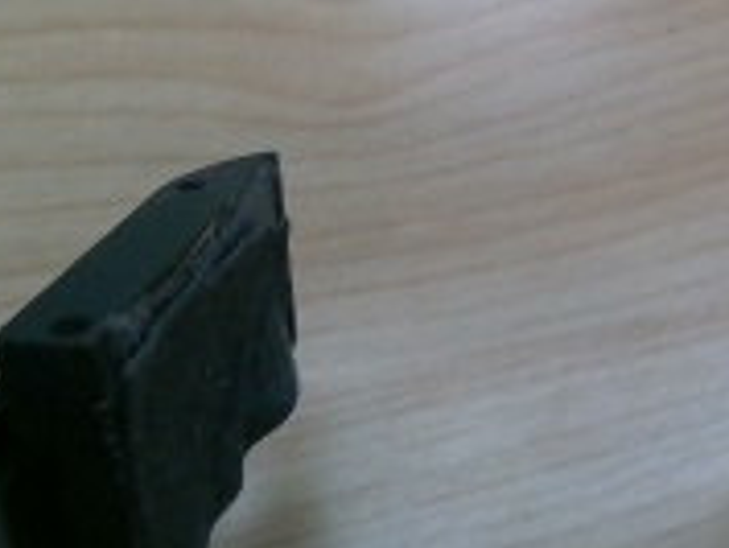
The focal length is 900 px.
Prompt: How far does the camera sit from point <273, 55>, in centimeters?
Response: 15

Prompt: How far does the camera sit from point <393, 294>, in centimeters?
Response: 13

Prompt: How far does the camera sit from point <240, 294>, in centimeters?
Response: 9

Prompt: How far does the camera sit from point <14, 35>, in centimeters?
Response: 16

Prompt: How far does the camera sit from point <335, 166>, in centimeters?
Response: 14

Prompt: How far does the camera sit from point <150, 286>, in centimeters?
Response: 7

